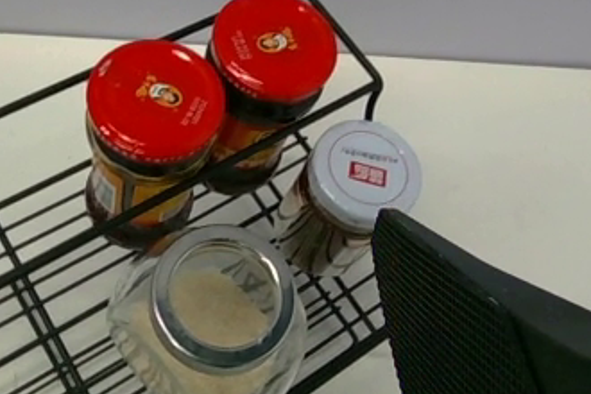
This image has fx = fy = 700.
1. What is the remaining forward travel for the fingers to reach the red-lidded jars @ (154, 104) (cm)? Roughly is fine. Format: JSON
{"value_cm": 14}
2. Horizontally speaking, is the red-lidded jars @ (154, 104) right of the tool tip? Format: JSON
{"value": false}
